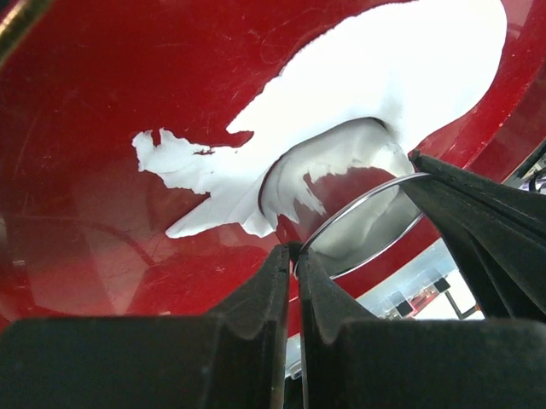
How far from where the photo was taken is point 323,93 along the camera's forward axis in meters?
0.124

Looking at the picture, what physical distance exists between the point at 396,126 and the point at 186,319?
14.6cm

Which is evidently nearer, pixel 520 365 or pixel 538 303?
pixel 520 365

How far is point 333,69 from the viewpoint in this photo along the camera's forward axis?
0.118 m

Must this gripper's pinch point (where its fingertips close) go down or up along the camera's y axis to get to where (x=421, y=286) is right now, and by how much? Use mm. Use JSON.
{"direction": "down", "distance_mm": 146}

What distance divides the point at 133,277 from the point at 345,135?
105mm

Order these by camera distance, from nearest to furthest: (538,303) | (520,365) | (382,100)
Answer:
(520,365), (538,303), (382,100)

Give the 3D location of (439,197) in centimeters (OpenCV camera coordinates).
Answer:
(6.3, -0.3, 13.5)

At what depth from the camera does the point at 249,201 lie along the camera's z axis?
0.512 ft

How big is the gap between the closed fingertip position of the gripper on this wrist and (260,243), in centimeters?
4.4

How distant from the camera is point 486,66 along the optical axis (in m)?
0.148

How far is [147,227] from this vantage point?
13.5cm

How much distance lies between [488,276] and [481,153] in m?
0.147

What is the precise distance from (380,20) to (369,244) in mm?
99

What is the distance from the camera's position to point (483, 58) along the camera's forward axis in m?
0.144

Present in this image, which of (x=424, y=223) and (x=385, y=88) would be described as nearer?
(x=385, y=88)

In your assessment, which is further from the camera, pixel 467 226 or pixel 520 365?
pixel 467 226

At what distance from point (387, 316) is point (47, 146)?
2.512 ft

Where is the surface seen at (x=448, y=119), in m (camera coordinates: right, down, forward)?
(0.085, -0.041, 0.173)

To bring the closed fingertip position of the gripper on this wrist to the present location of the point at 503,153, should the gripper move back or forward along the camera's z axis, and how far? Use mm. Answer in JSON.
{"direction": "forward", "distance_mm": 93}

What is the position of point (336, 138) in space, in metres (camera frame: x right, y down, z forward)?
(0.025, -0.025, 0.141)

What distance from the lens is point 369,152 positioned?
13.9cm

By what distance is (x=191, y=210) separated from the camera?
0.461ft

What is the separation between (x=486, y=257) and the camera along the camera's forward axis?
0.428 ft

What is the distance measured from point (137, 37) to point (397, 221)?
0.434 ft

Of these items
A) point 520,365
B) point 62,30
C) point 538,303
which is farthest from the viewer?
point 538,303

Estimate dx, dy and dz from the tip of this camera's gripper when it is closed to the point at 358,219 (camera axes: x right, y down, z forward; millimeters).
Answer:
(31, -12, 16)
